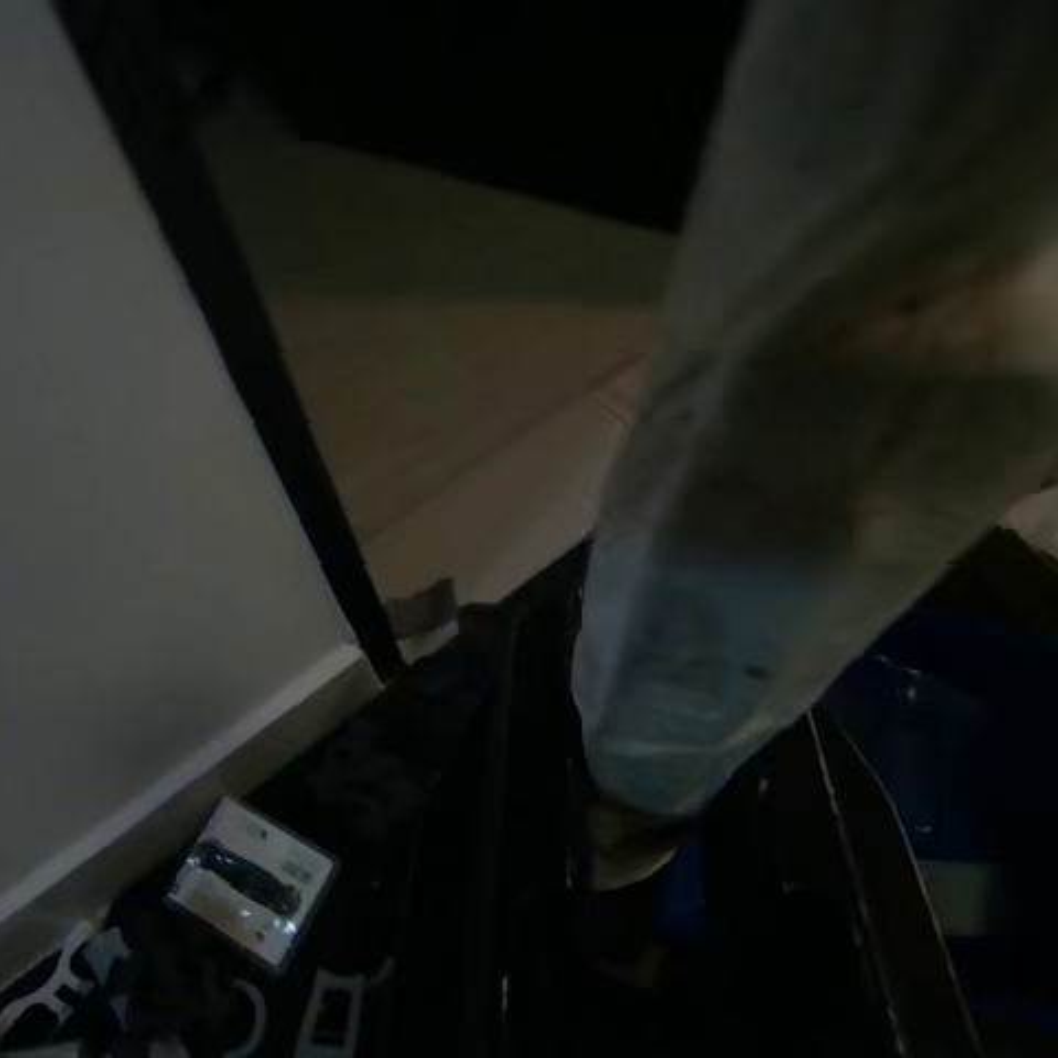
required jaw opening for the small packet:
10.0 centimeters
